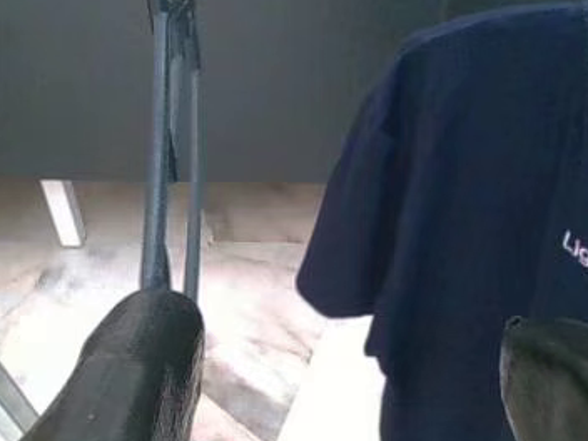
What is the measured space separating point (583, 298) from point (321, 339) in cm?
79.3

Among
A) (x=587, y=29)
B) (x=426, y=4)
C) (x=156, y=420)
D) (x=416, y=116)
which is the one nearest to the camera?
(x=156, y=420)

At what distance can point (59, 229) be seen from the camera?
130.8 cm

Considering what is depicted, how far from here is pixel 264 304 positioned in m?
1.209

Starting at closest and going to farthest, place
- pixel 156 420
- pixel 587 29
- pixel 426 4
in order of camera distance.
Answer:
pixel 156 420, pixel 587 29, pixel 426 4

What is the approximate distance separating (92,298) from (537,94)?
40.38 inches

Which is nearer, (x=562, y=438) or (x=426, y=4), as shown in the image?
(x=562, y=438)

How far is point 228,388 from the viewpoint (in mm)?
1061

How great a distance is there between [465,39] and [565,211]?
103 millimetres

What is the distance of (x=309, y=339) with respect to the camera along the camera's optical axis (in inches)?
44.91

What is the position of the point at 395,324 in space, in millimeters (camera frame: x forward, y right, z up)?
(465, 69, -72)

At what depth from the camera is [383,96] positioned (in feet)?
1.334

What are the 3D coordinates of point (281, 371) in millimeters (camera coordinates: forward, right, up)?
(1088, -20, -245)

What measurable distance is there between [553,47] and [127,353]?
1.018 ft

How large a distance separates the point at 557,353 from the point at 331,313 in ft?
1.449

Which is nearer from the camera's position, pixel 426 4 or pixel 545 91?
pixel 545 91

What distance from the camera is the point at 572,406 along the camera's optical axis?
7.7 centimetres

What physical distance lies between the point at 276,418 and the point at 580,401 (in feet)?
3.222

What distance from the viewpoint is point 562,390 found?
3.12 inches

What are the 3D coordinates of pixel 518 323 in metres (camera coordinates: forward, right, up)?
(0.092, 0.031, -0.014)

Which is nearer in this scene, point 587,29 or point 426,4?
point 587,29

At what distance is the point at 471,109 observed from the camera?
0.369 m

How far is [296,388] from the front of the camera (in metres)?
1.058
